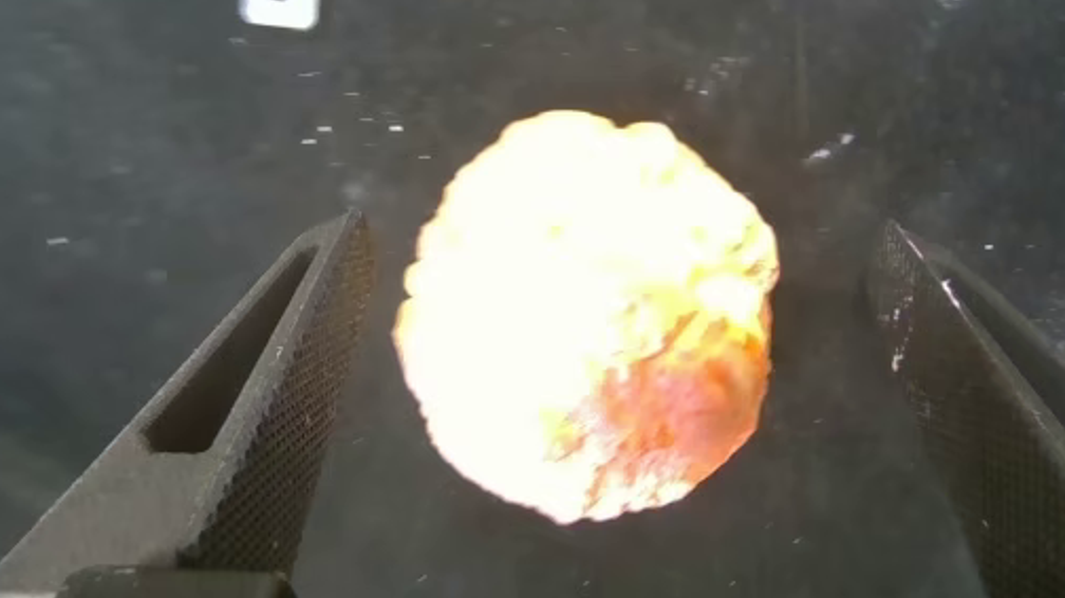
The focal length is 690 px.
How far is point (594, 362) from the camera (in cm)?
11.2
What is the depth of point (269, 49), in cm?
15.4
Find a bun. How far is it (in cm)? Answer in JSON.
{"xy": [590, 311], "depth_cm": 11.1}
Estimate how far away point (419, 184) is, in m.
0.159
